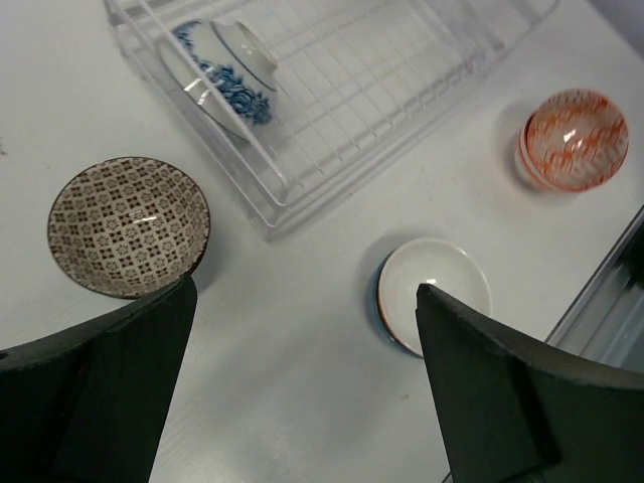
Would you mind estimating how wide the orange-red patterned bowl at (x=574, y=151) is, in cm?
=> 12.3 centimetres
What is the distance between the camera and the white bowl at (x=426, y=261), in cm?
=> 40.5 centimetres
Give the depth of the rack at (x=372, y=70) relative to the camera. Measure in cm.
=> 50.5 centimetres
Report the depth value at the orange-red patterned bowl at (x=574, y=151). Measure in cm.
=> 50.2 centimetres
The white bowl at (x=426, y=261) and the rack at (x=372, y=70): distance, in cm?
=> 26.4 centimetres
